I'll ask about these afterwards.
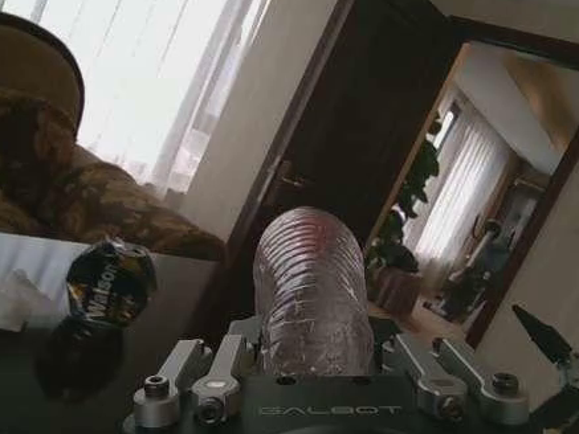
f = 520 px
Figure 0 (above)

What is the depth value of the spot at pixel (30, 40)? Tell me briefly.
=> Maybe 5.8 feet.
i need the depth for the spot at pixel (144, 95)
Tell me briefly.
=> The depth is 9.4 feet.
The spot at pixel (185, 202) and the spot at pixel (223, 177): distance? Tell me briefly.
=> It comes to 0.9 feet.
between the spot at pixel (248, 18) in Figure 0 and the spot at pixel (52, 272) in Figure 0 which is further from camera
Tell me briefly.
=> The spot at pixel (248, 18) in Figure 0 is the more distant one.
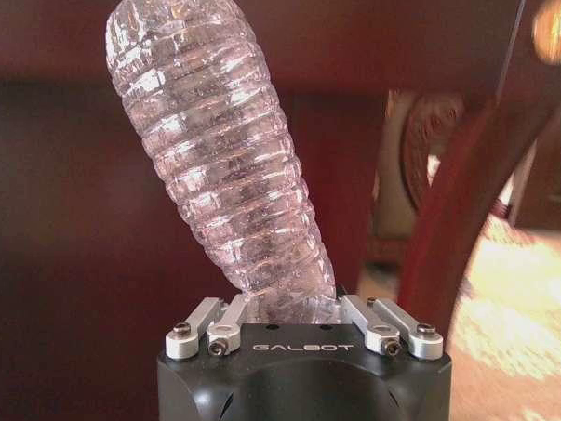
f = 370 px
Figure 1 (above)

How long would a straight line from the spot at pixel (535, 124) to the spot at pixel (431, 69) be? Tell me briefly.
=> roughly 0.4 feet
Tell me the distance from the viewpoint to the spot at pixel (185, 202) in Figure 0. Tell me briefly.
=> That's 9.0 feet.
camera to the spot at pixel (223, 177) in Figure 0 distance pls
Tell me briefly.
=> Maybe 8.5 feet.
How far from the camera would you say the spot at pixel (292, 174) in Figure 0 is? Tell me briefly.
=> Its depth is about 8.0 feet.
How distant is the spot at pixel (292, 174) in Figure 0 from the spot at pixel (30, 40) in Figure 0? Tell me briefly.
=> Looks like 3.9 feet.
